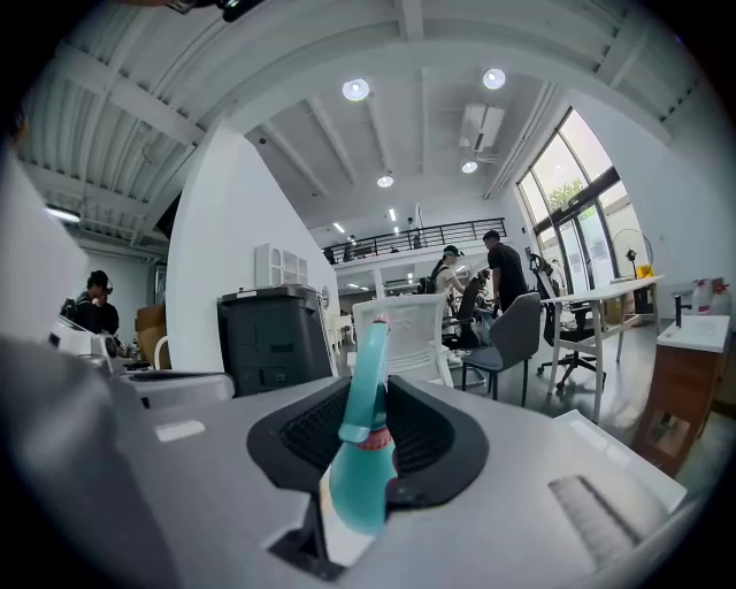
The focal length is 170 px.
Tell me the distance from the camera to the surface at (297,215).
That's 10.9 feet.

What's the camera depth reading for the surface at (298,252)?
Approximately 10.2 feet.

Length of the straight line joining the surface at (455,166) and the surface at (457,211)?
Roughly 5.0 feet.

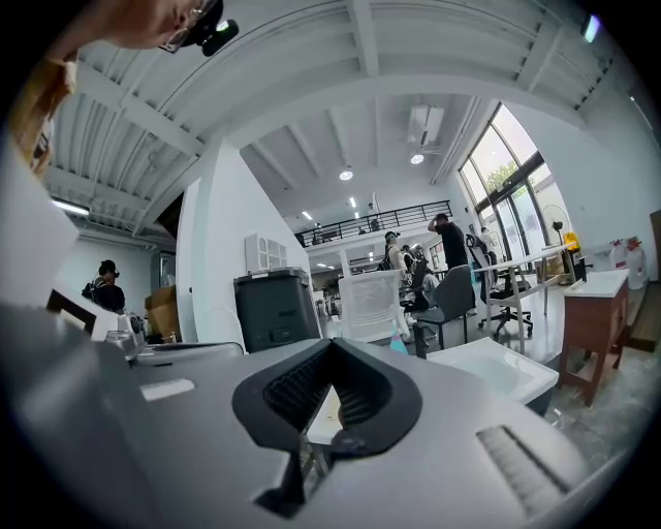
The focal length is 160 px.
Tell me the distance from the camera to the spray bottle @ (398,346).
That's 1.7 feet.

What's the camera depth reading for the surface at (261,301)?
Approximately 3.5 feet.

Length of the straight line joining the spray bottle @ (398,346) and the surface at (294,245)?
Roughly 13.5 feet.

